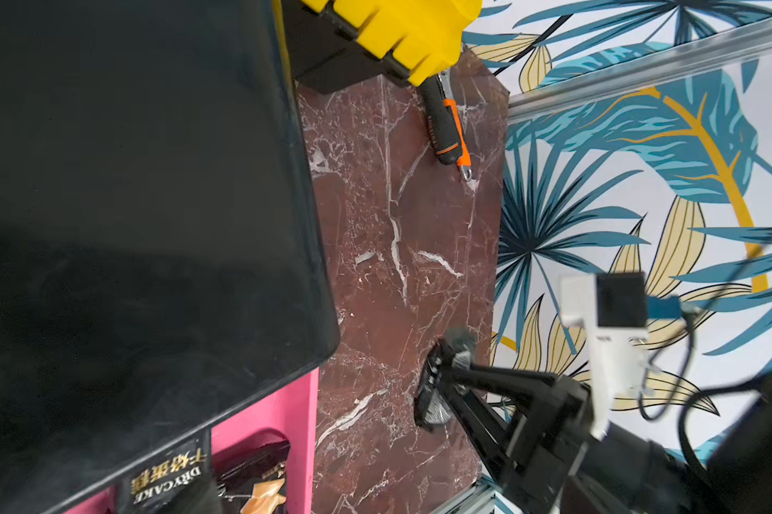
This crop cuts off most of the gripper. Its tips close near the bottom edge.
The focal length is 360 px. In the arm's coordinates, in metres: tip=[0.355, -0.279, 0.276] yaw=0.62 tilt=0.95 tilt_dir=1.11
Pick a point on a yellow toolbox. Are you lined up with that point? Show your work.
Yellow toolbox: at (409, 8)
Spot straight below the gripper: (246, 419)
Gap right in the image ≈ 0.130 m
Gap up in the image ≈ 0.210 m
Image right, in the arm's axes = (cos(yaw), sin(yaw)) = (cos(0.62), sin(0.62)) = (0.814, 0.581)
Image up, in the arm's axes = (-sin(yaw), cos(yaw)) = (-0.581, 0.814)
Move = gap right × image right + gap up × image up = 0.130 × (0.814, 0.581) + 0.210 × (-0.581, 0.814) = (-0.016, 0.246) m
Goal = tip + move = (0.355, -0.279) + (-0.016, 0.246) = (0.339, -0.033) m
Length of the move = √((-0.016)² + 0.246²) = 0.247 m
Lined up (within 0.02 m)? 0.247 ≥ 0.02, so no
